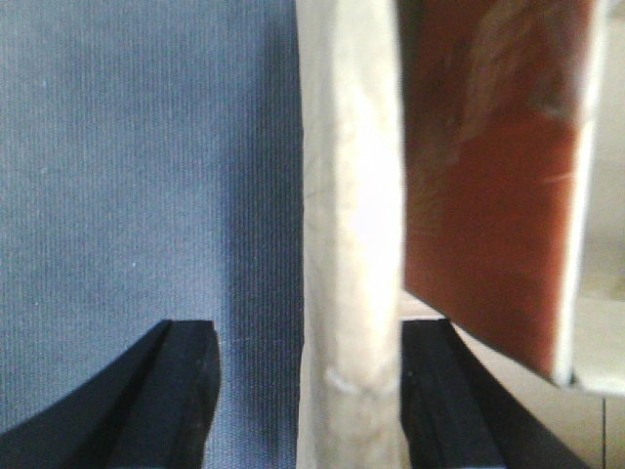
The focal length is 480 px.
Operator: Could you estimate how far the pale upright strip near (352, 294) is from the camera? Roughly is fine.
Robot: Looks like 7 centimetres.
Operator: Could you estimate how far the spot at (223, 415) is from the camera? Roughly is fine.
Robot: Looks like 23 centimetres.
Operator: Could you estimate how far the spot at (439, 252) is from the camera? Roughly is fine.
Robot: Looks like 13 centimetres.
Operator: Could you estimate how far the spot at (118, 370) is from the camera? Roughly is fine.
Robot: Looks like 9 centimetres.
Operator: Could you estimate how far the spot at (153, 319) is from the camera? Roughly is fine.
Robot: Looks like 23 centimetres.
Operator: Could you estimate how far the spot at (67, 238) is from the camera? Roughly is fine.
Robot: Looks like 23 centimetres.
